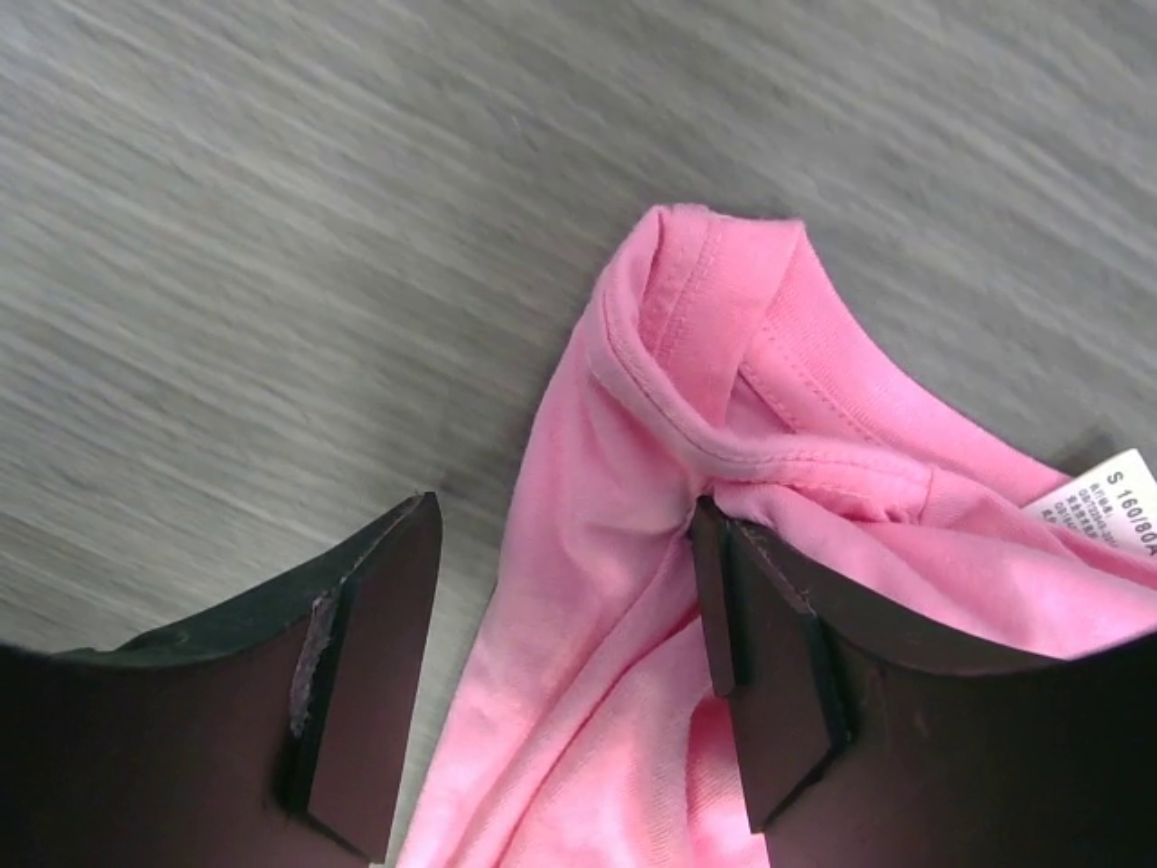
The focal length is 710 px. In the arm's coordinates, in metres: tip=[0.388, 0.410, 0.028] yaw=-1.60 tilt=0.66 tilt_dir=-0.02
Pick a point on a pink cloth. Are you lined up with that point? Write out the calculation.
Pink cloth: at (720, 375)
Going straight down, the gripper lands at: (568, 518)
Offset right in the picture: about 0.030 m
Offset up in the picture: about 0.031 m
Picture right, in the arm's axes = (cos(yaw), sin(yaw)) = (cos(-1.60), sin(-1.60)) = (-0.029, -1.000)
Picture up, in the arm's axes = (-sin(yaw), cos(yaw)) = (1.000, -0.029)
Move = offset right * picture right + offset up * picture up = 0.030 * (-0.029, -1.000) + 0.031 * (1.000, -0.029) = (0.030, -0.031) m
Target = tip + move = (0.388, 0.410) + (0.030, -0.031) = (0.418, 0.379) m
Distance to move = sqrt(0.030^2 + (-0.031)^2) = 0.043 m
Lined up (within 0.02 m)? 0.043 >= 0.02, so no
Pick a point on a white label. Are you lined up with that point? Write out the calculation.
White label: at (1107, 505)
Going straight down, the gripper lands at: (568, 518)
Offset right in the picture: about 0.116 m
Offset up in the picture: about 0.003 m
Picture right, in the arm's axes = (cos(yaw), sin(yaw)) = (cos(-1.60), sin(-1.60)) = (-0.029, -1.000)
Picture up, in the arm's axes = (-sin(yaw), cos(yaw)) = (1.000, -0.029)
Move = offset right * picture right + offset up * picture up = 0.116 * (-0.029, -1.000) + 0.003 * (1.000, -0.029) = (0.000, -0.116) m
Target = tip + move = (0.388, 0.410) + (0.000, -0.116) = (0.388, 0.294) m
Distance to move = sqrt(0.000^2 + (-0.116)^2) = 0.116 m
Lined up (within 0.02 m)? 0.116 >= 0.02, so no
